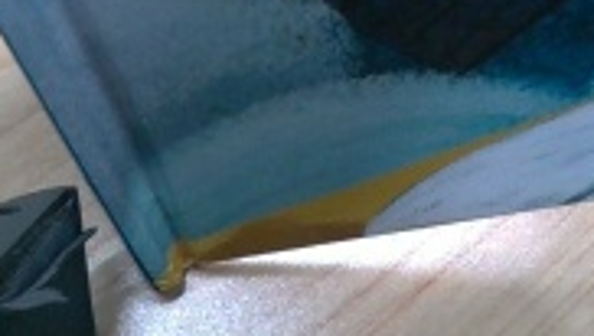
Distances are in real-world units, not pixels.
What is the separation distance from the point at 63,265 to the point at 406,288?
0.051 m

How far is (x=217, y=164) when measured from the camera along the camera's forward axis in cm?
8.5

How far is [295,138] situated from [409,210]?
0.023m

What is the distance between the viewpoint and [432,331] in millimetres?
104

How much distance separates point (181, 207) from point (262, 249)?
2.2cm

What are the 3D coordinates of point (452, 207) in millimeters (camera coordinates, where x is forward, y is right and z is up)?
(103, 23, -6)

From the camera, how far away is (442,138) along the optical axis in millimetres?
88

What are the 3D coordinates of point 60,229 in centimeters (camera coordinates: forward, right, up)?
(8.5, -2.8, -0.7)

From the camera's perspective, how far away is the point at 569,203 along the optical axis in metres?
0.111

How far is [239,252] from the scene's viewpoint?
0.106 meters

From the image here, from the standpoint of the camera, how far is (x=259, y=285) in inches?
4.19

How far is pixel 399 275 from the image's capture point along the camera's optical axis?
0.108m

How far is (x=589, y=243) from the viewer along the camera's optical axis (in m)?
0.112

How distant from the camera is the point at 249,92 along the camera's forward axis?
0.080 m

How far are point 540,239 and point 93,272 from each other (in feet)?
0.230

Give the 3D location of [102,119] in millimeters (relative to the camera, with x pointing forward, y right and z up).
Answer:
(78, -21, 5)

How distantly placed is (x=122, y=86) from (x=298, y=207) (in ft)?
0.090
